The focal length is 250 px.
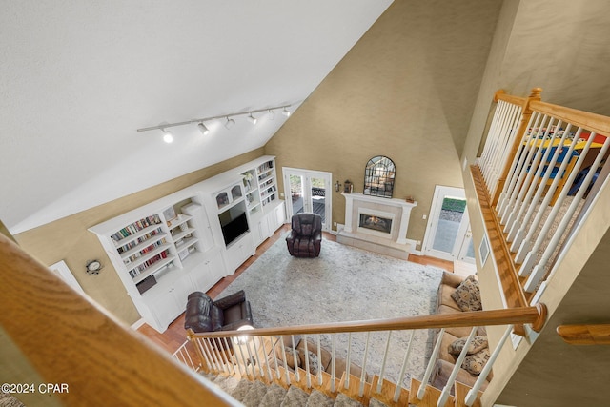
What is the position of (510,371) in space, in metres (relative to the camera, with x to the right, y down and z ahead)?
(0.93, 0.76, 1.12)

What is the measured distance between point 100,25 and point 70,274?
3.51 m

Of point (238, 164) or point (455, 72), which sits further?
point (238, 164)

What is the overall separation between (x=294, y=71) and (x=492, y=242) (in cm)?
312

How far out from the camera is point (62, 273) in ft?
10.7

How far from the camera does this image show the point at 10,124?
63.9 inches

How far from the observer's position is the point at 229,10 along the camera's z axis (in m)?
1.80

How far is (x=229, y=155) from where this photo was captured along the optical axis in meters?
5.49

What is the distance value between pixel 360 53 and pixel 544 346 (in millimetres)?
4776

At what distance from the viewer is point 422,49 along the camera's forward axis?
4055mm

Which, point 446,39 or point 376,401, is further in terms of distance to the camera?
point 446,39

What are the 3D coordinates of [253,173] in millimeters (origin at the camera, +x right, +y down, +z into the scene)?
(-1281, -729, 6062)

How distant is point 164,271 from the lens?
445 cm

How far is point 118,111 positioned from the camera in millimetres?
2057

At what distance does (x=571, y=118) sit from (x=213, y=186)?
4742 millimetres

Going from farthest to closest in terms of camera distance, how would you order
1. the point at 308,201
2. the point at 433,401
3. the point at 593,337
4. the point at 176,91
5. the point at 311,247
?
the point at 308,201 > the point at 311,247 > the point at 176,91 > the point at 433,401 > the point at 593,337

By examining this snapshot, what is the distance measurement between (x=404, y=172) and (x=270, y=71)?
3.45 meters

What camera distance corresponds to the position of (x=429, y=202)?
514 centimetres

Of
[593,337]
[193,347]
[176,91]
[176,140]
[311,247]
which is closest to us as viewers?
[593,337]

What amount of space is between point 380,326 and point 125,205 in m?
4.11

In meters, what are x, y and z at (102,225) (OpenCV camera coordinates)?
(-2.88, 0.31, 3.50)

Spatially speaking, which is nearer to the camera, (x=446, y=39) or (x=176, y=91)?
(x=176, y=91)

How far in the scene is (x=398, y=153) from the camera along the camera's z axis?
16.6ft
